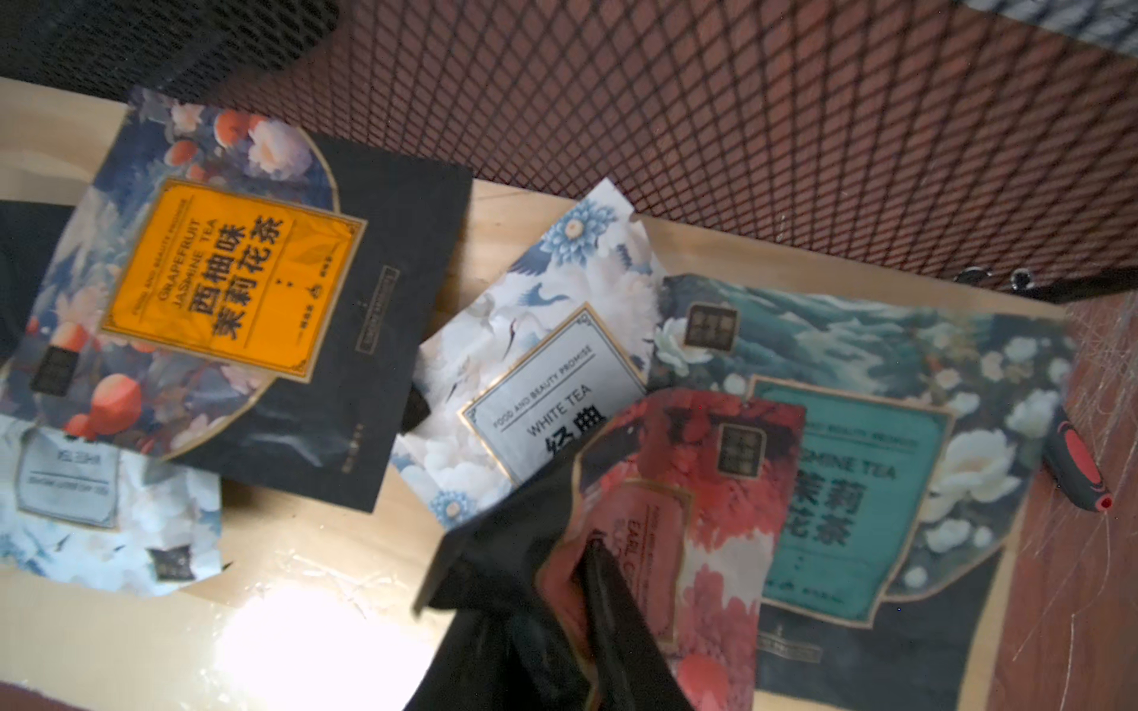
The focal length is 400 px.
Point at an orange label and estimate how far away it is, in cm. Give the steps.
Pixel: (239, 265)
Edges: (135, 250), (335, 301)
Size in the image = sqrt((335 - 135)^2 + (301 - 250)^2) = 206 px
Actual size: about 5.3 cm
Distance from the camera = focal length * actual size / size in the image = 400 * 5.3 / 206 = 10.3 cm
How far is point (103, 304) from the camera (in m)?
0.10
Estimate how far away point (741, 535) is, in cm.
8.2
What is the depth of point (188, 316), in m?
0.10
